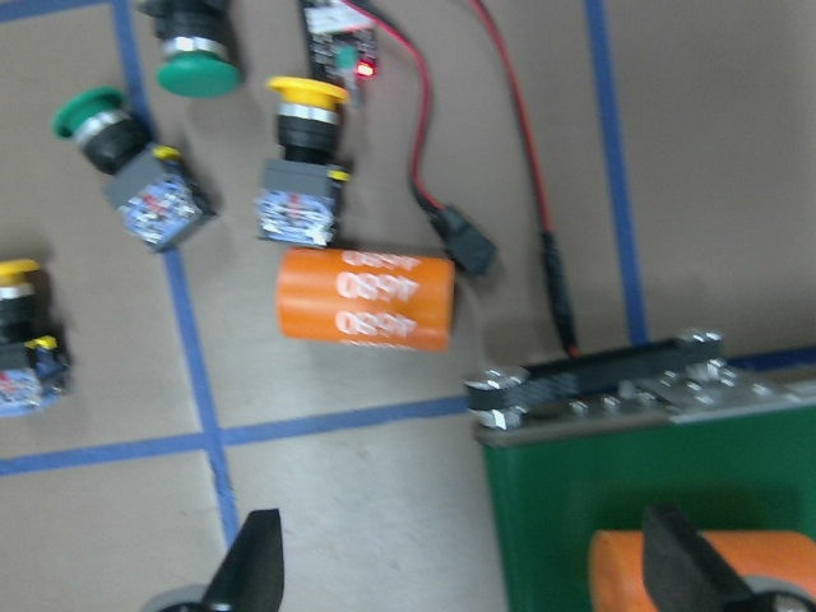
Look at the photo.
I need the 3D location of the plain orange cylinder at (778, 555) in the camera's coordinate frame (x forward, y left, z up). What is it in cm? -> 23.1, -14.4, -9.7
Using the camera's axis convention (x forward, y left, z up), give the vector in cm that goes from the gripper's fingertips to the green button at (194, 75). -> 11.7, 11.4, 16.7
